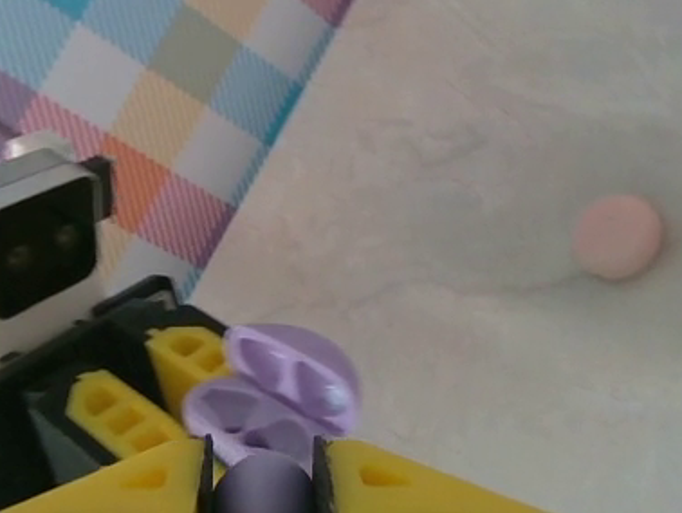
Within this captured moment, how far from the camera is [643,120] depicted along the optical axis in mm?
452

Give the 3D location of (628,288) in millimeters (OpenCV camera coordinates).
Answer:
(156, 17, 411)

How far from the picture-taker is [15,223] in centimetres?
19.7

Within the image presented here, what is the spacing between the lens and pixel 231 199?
0.87m

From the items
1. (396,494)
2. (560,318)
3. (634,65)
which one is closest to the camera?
(396,494)

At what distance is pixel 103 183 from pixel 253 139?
0.64m

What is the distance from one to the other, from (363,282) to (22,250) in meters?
0.39

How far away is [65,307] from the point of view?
0.801 feet

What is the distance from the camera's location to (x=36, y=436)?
221mm

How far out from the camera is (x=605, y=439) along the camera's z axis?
38.3 cm

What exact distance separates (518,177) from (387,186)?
0.14 meters

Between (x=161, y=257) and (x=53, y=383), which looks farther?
(x=161, y=257)

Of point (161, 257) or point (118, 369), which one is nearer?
point (118, 369)

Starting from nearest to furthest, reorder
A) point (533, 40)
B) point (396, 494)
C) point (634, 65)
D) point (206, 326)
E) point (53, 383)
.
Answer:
point (396, 494)
point (53, 383)
point (206, 326)
point (634, 65)
point (533, 40)

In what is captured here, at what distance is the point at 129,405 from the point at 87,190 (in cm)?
6.7

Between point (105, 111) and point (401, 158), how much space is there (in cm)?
35.3

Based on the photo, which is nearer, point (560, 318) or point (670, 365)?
point (670, 365)

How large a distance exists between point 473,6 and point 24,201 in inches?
21.00

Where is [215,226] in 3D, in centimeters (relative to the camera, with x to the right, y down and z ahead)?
(-15.5, -3.7, 86.4)

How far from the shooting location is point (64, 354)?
0.753 ft

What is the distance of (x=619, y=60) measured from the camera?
0.49 m

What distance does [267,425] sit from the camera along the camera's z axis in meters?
0.19

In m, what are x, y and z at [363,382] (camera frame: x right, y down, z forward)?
(0.015, 0.091, 0.530)
